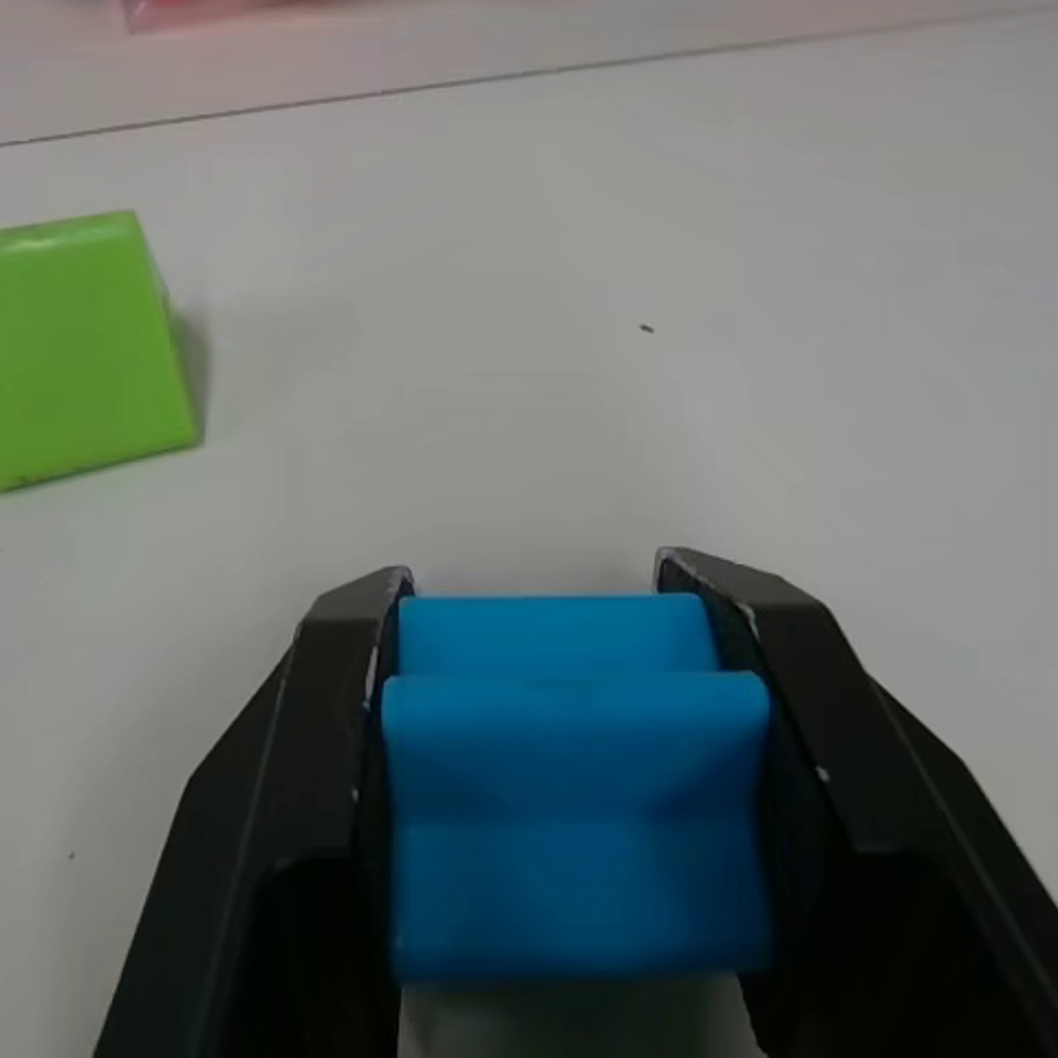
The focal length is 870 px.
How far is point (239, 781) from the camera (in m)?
0.061
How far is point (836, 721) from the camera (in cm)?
6.3
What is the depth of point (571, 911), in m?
0.066
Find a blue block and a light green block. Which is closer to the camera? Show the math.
Blue block: at (574, 783), depth ≈ 6.8 cm
Light green block: at (45, 344), depth ≈ 12.4 cm
Compare the depths: 6.8 < 12.4
Closer: blue block
